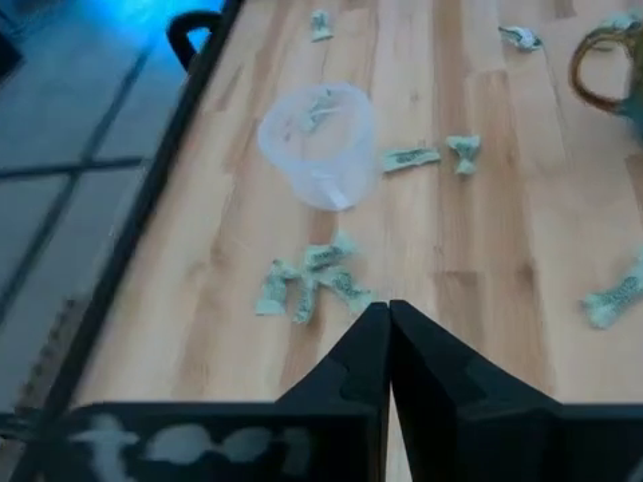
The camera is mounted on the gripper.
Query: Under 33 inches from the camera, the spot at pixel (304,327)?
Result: yes
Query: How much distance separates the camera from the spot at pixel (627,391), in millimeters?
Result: It's about 272 millimeters away.
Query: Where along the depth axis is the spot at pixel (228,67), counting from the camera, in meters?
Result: Estimated at 0.644 meters.
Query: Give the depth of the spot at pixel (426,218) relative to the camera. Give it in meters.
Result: Around 0.395 meters.
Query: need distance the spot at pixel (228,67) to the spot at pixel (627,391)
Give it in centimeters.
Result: 61.5 centimeters or so.
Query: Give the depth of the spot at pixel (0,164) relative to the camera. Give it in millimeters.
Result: Approximately 2401 millimeters.
